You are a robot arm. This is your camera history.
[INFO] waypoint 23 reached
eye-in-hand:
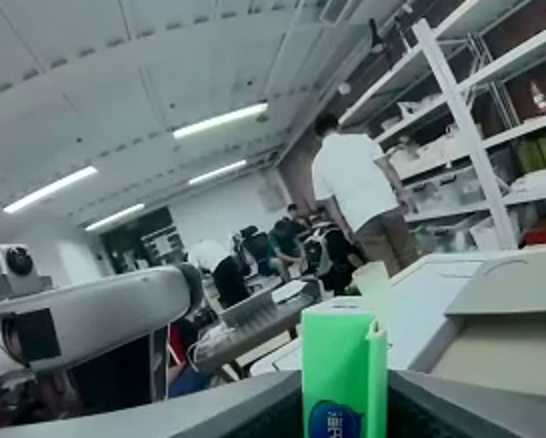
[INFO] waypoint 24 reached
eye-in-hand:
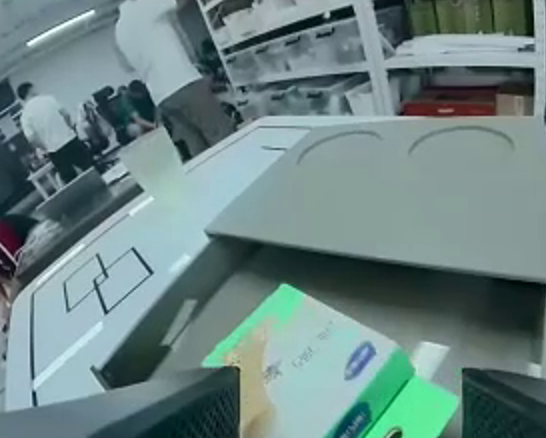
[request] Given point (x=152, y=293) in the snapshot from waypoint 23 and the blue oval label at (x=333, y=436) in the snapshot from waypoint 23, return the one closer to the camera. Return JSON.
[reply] {"answer": "blue oval label at (x=333, y=436) in the snapshot from waypoint 23"}
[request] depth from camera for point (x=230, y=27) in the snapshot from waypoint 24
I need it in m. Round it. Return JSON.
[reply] {"answer_m": 2.6}
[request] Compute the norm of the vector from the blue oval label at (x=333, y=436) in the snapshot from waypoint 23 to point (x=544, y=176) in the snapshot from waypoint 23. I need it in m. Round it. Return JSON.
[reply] {"answer_m": 2.1}
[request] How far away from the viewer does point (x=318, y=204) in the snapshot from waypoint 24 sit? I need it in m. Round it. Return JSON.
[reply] {"answer_m": 0.2}
